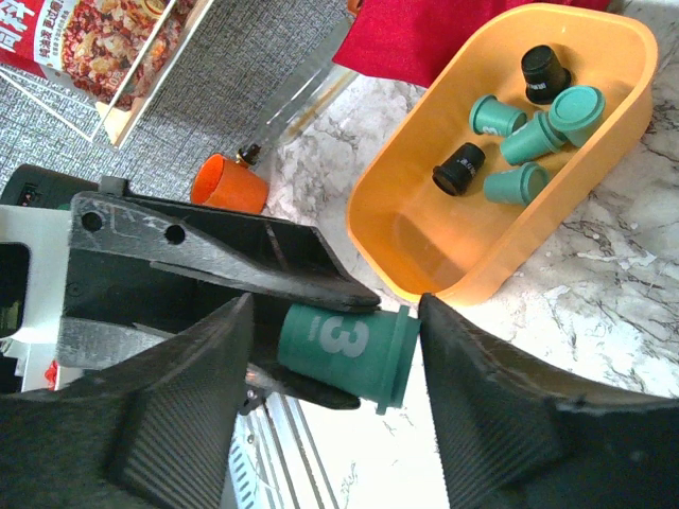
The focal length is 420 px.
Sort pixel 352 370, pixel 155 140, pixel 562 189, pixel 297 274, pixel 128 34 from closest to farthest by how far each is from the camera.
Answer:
pixel 352 370 < pixel 297 274 < pixel 562 189 < pixel 128 34 < pixel 155 140

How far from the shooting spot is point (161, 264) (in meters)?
0.153

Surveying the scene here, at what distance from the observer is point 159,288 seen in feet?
0.586

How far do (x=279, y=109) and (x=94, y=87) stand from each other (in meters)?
0.263

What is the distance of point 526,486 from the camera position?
68 millimetres

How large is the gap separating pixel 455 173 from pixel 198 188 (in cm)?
42.1

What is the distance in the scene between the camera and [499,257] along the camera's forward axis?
29.1 cm

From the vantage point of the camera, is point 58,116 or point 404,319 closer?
point 404,319

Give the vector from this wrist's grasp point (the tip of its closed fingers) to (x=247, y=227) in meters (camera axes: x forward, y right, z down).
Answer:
(0.035, -0.036, -0.031)

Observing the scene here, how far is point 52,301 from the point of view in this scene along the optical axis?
168 millimetres

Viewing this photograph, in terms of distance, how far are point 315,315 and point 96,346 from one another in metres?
0.091

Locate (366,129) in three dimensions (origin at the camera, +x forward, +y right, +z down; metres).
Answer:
(0.528, 0.031, -0.161)

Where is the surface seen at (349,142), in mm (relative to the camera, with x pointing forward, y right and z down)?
(542, 10, -149)

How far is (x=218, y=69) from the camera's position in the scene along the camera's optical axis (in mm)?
640

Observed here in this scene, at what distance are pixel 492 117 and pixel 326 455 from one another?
351 mm

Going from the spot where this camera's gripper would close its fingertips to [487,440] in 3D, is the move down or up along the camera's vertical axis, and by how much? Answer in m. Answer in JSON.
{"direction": "down", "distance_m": 0.018}

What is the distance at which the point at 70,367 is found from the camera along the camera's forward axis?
16.1 centimetres

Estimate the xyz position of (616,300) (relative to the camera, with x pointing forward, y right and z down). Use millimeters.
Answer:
(277, 185, 29)

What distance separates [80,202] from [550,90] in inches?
13.77

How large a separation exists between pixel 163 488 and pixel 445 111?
1.257ft

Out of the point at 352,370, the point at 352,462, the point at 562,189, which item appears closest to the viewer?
the point at 352,370

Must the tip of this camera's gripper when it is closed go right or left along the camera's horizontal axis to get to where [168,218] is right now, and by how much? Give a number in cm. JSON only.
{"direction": "left", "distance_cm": 5.9}

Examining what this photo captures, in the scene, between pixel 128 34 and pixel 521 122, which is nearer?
pixel 521 122

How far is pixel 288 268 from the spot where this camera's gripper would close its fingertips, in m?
0.020

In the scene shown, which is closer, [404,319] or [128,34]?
[404,319]

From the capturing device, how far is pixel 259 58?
0.652 metres

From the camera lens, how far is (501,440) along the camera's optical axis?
0.241 ft
